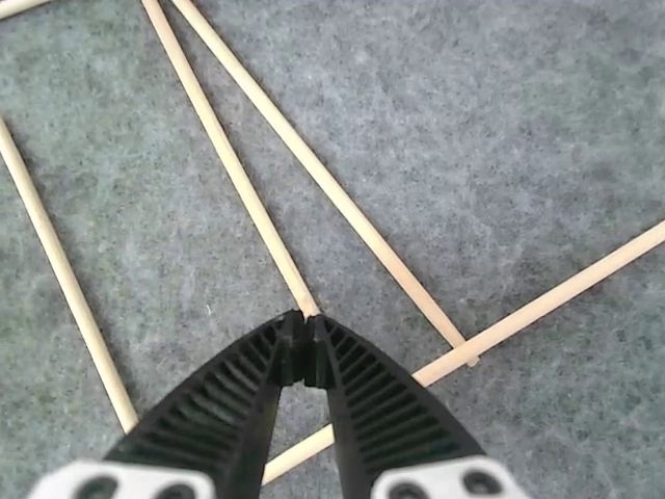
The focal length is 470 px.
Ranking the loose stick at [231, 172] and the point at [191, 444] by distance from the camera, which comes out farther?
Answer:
It would be the loose stick at [231, 172].
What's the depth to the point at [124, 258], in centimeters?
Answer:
Around 17.4cm.
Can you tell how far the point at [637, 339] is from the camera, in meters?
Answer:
About 0.154m from the camera.
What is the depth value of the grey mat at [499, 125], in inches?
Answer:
The depth is 6.6in.
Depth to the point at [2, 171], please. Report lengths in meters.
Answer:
Maybe 0.183m.
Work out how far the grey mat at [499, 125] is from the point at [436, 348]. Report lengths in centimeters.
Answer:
8.2cm or so.
